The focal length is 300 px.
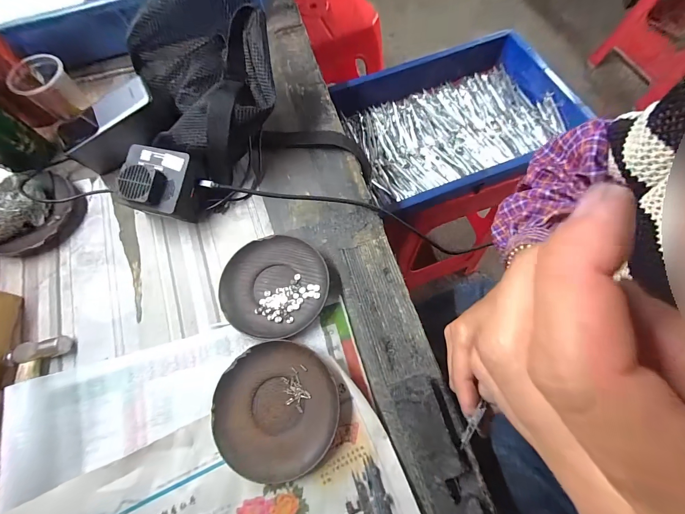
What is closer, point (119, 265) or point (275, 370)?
point (275, 370)

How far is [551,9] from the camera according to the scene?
4.559 ft

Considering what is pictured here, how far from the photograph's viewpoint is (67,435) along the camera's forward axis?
0.293m

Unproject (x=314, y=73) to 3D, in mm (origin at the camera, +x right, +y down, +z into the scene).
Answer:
(-42, -278, 456)

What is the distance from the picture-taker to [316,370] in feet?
0.978

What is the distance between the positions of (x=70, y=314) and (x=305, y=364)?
283mm

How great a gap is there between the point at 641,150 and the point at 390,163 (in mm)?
329

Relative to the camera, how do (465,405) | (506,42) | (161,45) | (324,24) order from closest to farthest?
(465,405), (161,45), (506,42), (324,24)

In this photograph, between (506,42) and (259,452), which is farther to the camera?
(506,42)

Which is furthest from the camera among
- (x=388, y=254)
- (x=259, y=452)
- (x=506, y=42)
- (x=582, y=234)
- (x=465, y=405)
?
(x=506, y=42)

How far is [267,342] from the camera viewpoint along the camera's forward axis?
0.992 feet

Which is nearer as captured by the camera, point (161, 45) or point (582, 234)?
point (582, 234)

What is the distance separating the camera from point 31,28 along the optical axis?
0.410 meters

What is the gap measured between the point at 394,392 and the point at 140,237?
0.347m

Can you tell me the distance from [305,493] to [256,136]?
0.386 meters

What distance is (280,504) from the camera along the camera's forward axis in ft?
0.877

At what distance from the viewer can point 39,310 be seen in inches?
13.56

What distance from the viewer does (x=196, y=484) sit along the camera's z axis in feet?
0.900

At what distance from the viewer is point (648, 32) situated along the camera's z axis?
43.65 inches

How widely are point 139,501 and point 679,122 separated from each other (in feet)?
1.806

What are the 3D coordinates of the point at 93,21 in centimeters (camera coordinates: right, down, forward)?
(-35.3, -33.5, 42.7)

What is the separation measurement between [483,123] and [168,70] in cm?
52.7

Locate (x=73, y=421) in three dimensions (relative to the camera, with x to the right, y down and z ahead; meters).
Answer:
(-0.269, 0.164, 0.299)
